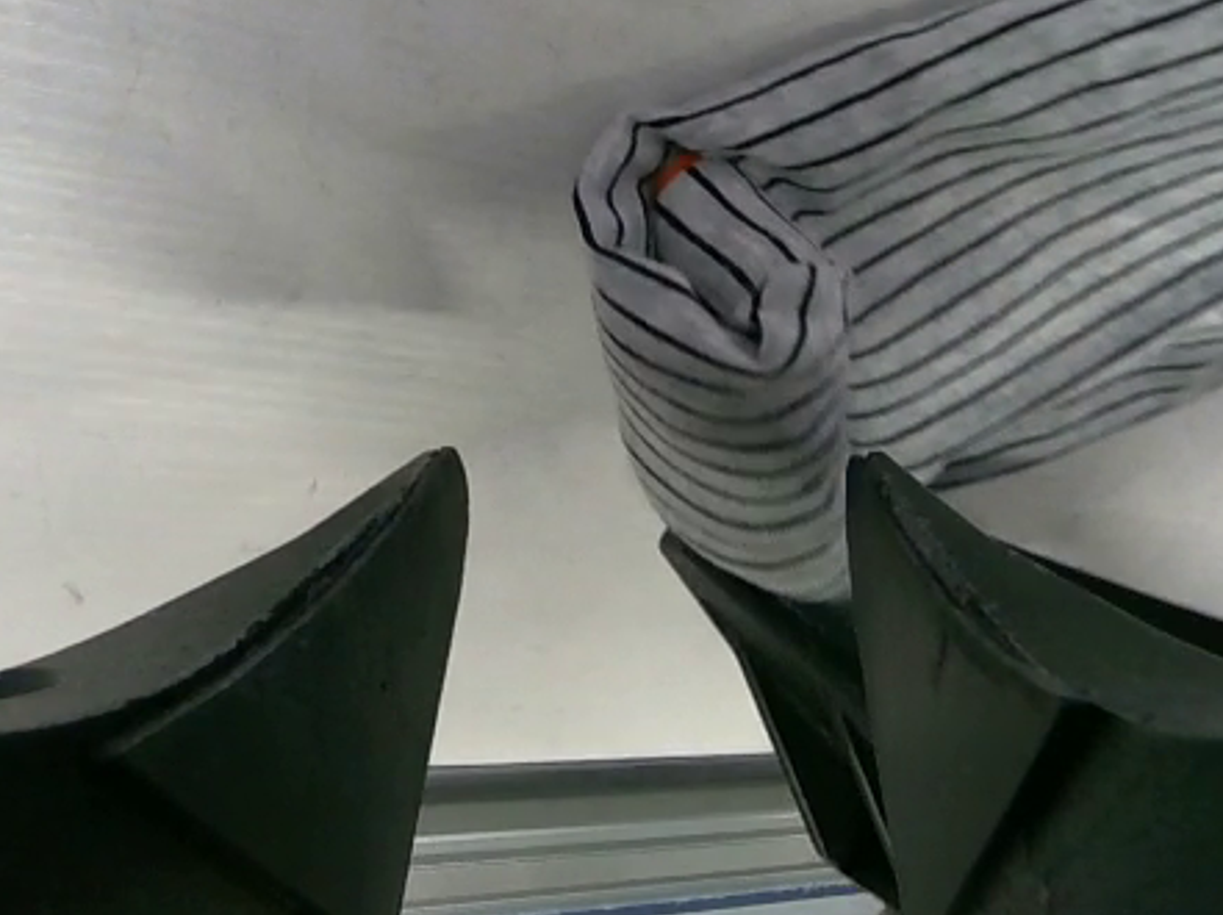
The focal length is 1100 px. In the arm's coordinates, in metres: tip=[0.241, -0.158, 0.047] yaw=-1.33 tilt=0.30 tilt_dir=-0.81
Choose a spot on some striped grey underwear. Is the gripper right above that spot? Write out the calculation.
Striped grey underwear: pixel (974, 237)
Going straight down, the gripper lands at: (647, 432)
Error right in the picture: about 0.058 m
Error up in the picture: about 0.008 m
Picture right, in the arm's axes = (cos(yaw), sin(yaw)) = (cos(-1.33), sin(-1.33)) = (0.238, -0.971)
Picture up, in the arm's axes = (-sin(yaw), cos(yaw)) = (0.971, 0.238)
Move = error right * picture right + error up * picture up = 0.058 * (0.238, -0.971) + 0.008 * (0.971, 0.238) = (0.022, -0.054) m
Goal = tip + move = (0.241, -0.158) + (0.022, -0.054) = (0.263, -0.212) m
Length of the move = sqrt(0.022^2 + (-0.054)^2) = 0.058 m
Lined up (within 0.02 m)? 0.058 >= 0.02, so no
